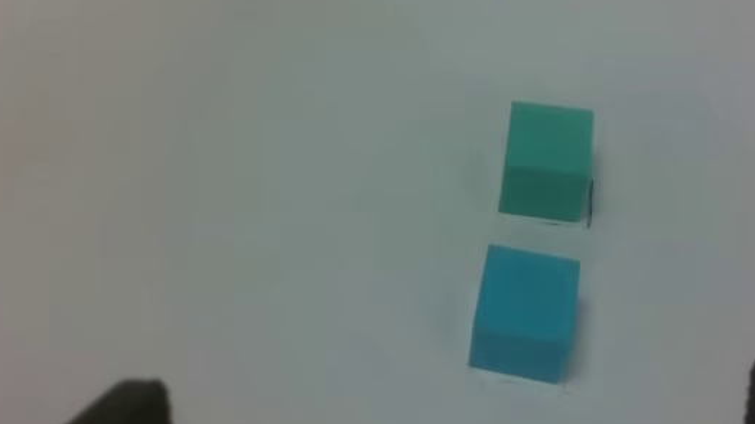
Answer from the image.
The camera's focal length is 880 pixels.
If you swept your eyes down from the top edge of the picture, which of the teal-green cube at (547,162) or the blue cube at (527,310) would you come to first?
The teal-green cube.
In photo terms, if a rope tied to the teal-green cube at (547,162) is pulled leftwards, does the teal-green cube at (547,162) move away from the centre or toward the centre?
Toward the centre.
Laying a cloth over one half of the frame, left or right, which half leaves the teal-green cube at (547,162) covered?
Right.
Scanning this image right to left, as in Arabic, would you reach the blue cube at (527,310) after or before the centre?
Before.
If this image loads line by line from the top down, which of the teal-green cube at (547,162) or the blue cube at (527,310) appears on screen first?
The teal-green cube.
